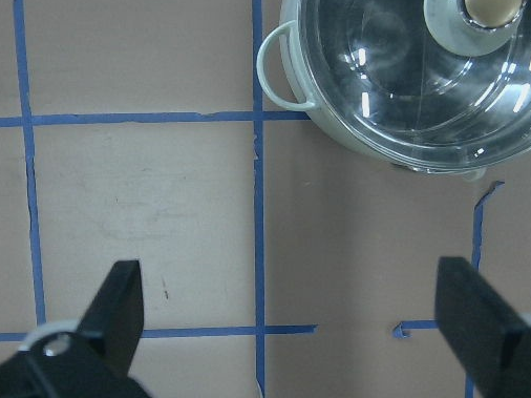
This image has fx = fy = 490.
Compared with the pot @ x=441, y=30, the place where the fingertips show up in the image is lower.
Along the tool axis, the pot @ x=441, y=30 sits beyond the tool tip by 20.7 cm.
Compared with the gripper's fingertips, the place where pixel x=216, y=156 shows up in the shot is higher.
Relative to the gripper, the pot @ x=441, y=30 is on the right.
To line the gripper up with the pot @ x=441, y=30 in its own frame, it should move 11.5 cm right and 8.3 cm up.
